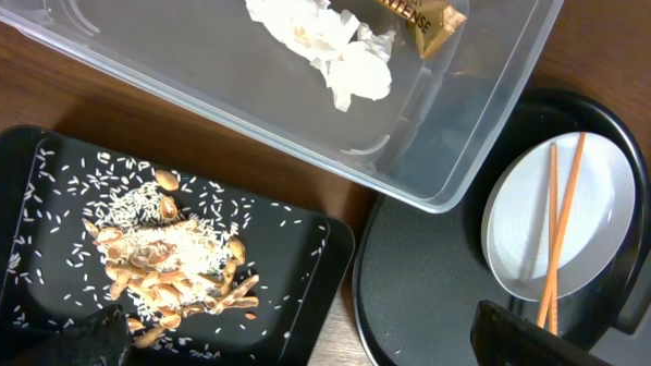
**Tell me the along-axis distance from the gripper's tips to the brown-and-gold wrapper at [434, 16].**
244 mm.

**To center the gripper's aim on the brown-and-gold wrapper at [434, 16], which vertical direction in the camera picture?**
Up.

**To grab the pale round plate at [516, 211], do I steer left or right?**
Right.

**How much farther forward along the gripper's pointing direction is the pale round plate at [516, 211] than the fingertips?**
260 mm.

